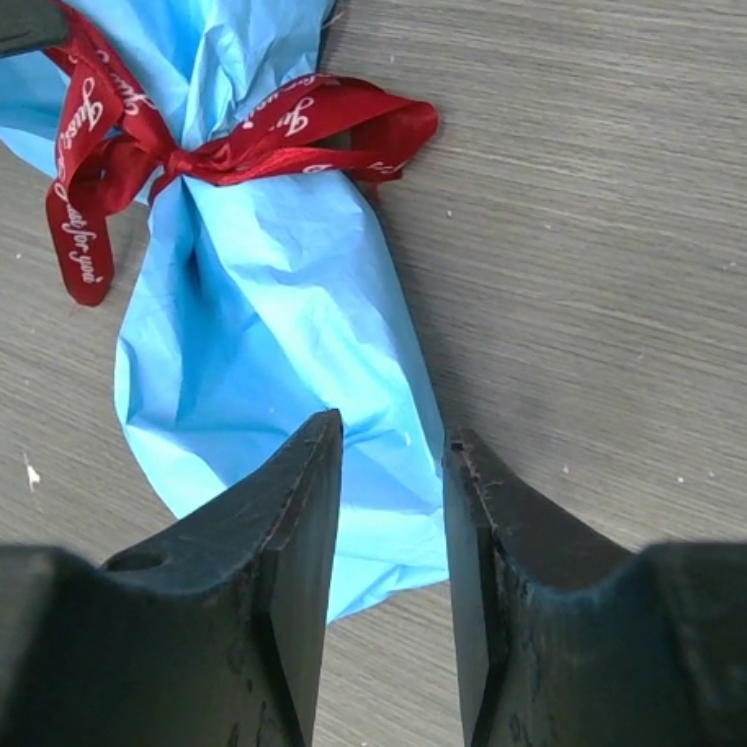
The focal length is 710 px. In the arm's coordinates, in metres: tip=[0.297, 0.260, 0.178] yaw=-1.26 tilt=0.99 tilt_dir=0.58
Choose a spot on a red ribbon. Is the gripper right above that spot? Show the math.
Red ribbon: pixel (116, 146)
Going straight down, the gripper lands at: (540, 418)
Gap right in the image: about -0.157 m
Gap up in the image: about 0.111 m
Image right, in the arm's axes = (cos(yaw), sin(yaw)) = (cos(-1.26), sin(-1.26)) = (0.306, -0.952)
Image up, in the arm's axes = (-sin(yaw), cos(yaw)) = (0.952, 0.306)
Move = gap right * image right + gap up * image up = -0.157 * (0.306, -0.952) + 0.111 * (0.952, 0.306) = (0.058, 0.183) m
Goal = tip + move = (0.297, 0.260) + (0.058, 0.183) = (0.355, 0.443) m
Length of the move = sqrt(0.058^2 + 0.183^2) = 0.192 m
Lined up (within 0.02 m)? 0.192 >= 0.02, so no
